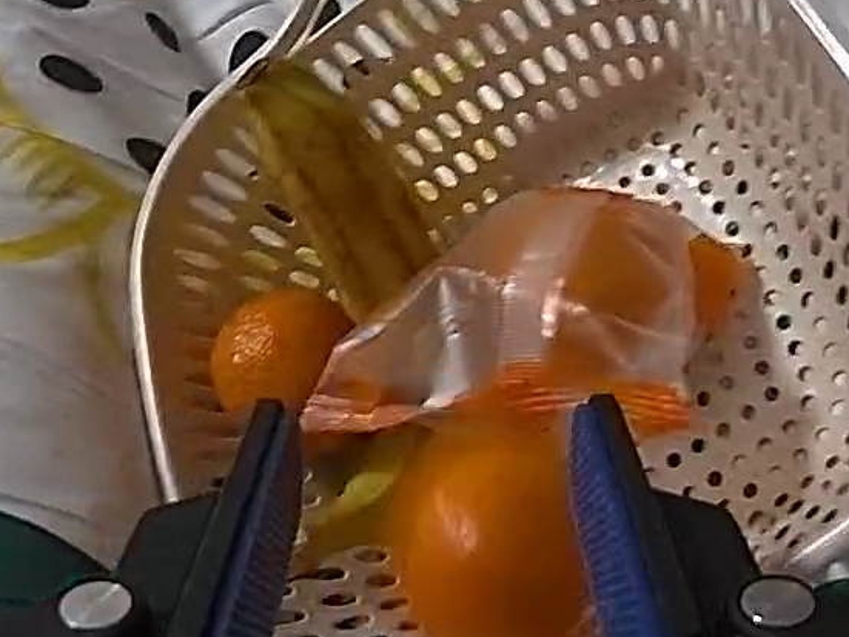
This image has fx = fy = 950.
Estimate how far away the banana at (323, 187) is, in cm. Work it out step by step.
Real size: about 2.8 cm
Edge pixels: (287, 208), (386, 151)
Apparent size = sqrt((386 - 287)^2 + (208 - 151)^2) = 114 px
Depth = focal length * real size / apparent size = 950 * 2.8 / 114 = 23.3 cm
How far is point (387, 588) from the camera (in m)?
0.201
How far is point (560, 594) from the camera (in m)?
0.159
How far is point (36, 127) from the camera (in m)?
0.243
